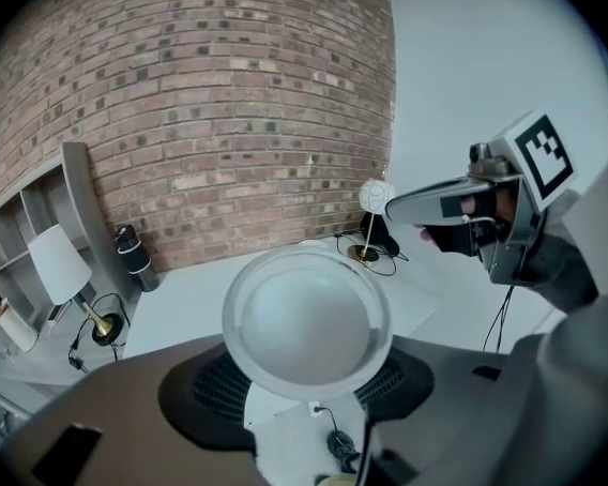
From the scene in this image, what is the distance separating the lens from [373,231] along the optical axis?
0.788 metres

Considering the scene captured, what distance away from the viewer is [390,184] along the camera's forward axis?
1.608 ft

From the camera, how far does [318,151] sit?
0.644 metres

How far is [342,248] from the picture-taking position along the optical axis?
78.6cm

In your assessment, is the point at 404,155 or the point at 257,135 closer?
the point at 257,135

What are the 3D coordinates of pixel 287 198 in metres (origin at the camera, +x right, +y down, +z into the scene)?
(-0.070, -0.192, 0.680)

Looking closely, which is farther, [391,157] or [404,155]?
[391,157]

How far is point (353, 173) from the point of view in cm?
77.9

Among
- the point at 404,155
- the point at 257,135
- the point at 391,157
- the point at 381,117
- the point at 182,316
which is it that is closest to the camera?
the point at 182,316

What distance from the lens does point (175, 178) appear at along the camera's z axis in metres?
0.444

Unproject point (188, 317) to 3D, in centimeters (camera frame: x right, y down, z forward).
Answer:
(-34.5, 22.1, 39.2)

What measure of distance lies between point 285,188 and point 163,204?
473 millimetres

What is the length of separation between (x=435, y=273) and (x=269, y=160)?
92.8cm

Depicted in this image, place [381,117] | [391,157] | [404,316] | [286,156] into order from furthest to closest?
1. [391,157]
2. [381,117]
3. [286,156]
4. [404,316]

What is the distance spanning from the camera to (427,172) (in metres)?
0.662

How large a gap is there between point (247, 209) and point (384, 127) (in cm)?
83.0

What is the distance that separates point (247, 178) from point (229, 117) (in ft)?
0.742

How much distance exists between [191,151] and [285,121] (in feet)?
1.155

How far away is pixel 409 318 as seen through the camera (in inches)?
17.16

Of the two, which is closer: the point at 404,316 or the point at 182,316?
the point at 182,316

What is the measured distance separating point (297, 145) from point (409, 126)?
0.632m

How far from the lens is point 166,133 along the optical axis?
14.44 inches

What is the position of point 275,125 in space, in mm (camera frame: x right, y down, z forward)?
(-101, -435, 523)
